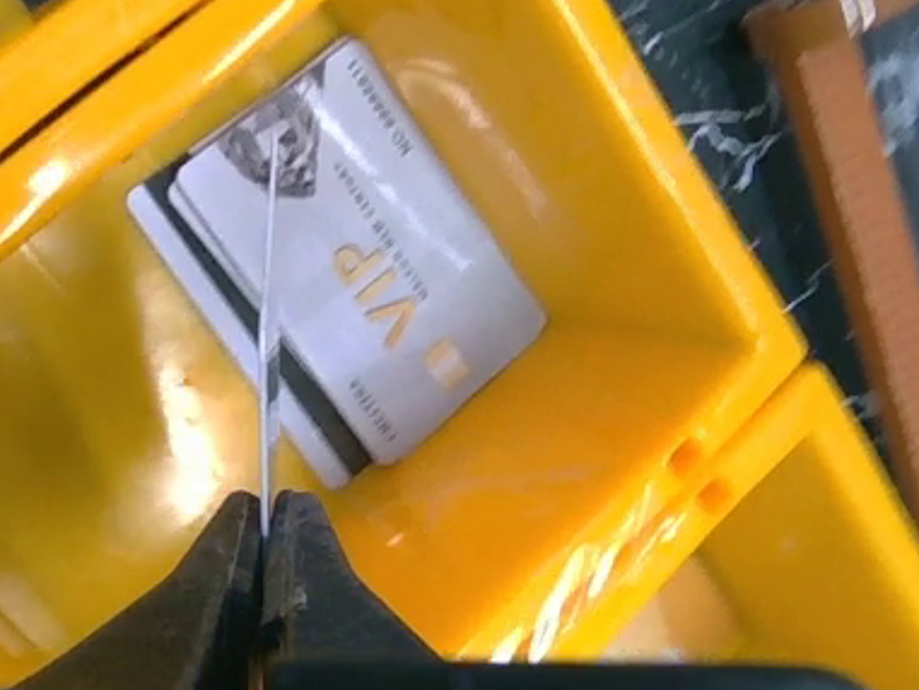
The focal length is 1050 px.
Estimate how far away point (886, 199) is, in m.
0.274
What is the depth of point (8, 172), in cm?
14.6
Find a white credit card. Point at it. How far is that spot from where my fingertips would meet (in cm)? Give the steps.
Where the fingertips would meet: at (264, 513), depth ≈ 14.9 cm
White credit card: at (406, 307), depth ≈ 24.8 cm
Ahead = object depth − fingertip depth = 24.8 − 14.9 = 9.9 cm
Right of the fingertips ≈ 2.8 cm
Down from the fingertips ≈ -3.7 cm
Total distance = √(ahead² + right² + down²) = √(9.9² + 2.8² + (-3.7)²) = 10.9 cm
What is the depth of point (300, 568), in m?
0.108
